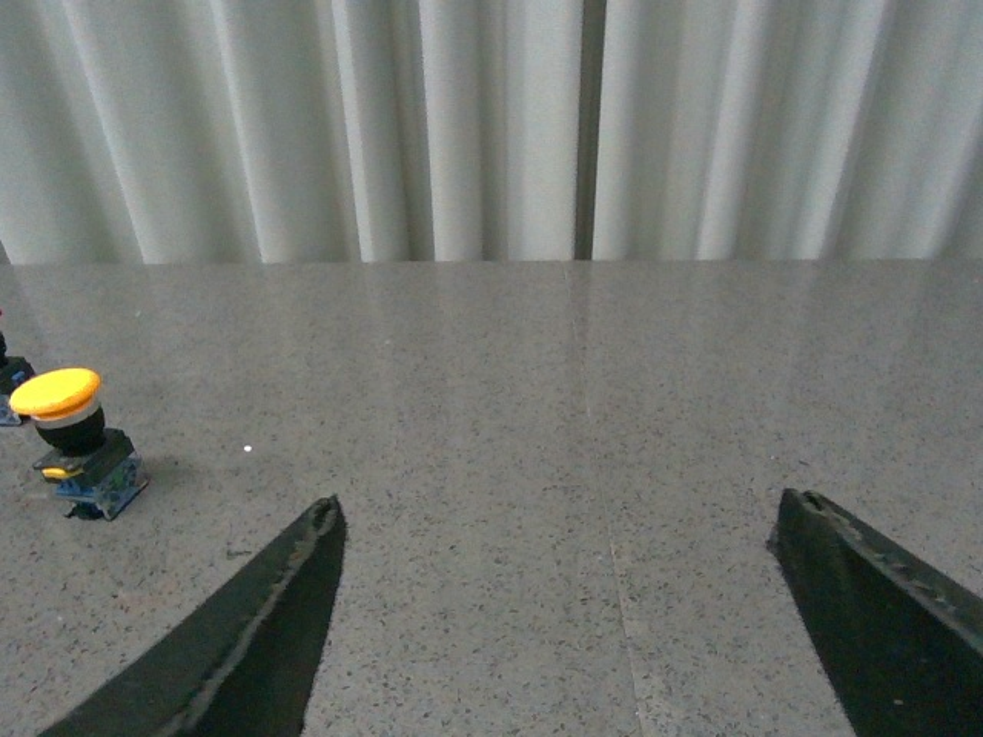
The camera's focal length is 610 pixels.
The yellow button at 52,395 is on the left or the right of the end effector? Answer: Looks like left.
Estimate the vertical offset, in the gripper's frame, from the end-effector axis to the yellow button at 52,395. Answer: It's 0.085 m down in the gripper's frame.
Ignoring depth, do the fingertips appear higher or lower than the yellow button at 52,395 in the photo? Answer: The fingertips are lower in the photo.
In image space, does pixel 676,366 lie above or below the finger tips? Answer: Pixel 676,366 appears above the finger tips in the image.
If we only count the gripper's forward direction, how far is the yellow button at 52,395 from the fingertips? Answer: Approx. 0.173 m.
